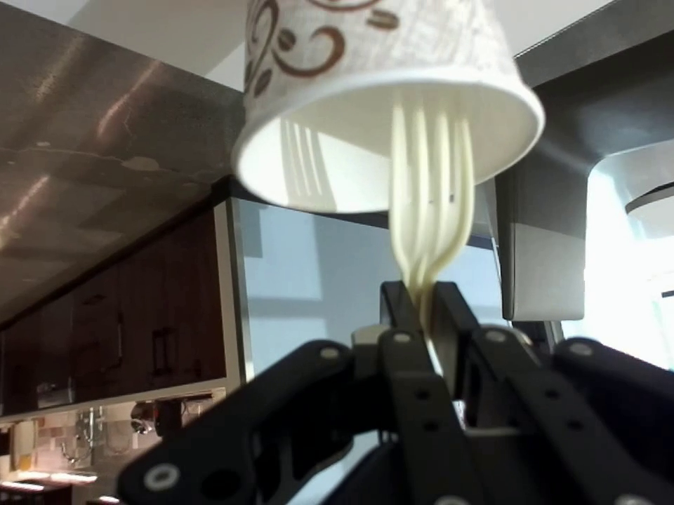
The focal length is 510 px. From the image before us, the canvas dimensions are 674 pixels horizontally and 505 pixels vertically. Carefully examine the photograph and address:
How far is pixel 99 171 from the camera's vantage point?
192.4 cm

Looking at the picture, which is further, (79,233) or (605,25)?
(79,233)

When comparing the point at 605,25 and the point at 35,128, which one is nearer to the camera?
the point at 605,25

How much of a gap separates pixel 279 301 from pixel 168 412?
1.319m

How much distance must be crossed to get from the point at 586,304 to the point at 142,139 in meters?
1.458

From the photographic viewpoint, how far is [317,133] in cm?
18.1

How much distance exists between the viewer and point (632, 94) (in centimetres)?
94.5

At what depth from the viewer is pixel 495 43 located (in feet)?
0.404

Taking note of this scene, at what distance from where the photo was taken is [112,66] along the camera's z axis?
1396 mm

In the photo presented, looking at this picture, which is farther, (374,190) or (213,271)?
(213,271)

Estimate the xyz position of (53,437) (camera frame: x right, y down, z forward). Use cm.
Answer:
(-216.7, 141.7, 389.9)

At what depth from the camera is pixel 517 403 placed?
9.7cm

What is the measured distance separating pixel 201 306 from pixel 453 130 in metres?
2.155

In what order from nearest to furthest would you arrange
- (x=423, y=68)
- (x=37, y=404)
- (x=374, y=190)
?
(x=423, y=68), (x=374, y=190), (x=37, y=404)

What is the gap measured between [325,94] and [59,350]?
3.678m

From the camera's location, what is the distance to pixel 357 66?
0.110 m

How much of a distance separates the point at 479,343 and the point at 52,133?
1.839 meters

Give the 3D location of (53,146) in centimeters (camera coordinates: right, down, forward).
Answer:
(-95.8, -35.6, 172.4)

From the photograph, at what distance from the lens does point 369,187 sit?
19.8 centimetres

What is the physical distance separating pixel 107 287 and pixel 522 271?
245.0cm

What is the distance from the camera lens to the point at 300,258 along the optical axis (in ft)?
7.471

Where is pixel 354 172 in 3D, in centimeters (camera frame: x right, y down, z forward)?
(0.6, -3.0, 19.3)

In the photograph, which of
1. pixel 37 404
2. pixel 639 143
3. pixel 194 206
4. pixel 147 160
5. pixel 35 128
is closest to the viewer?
pixel 639 143
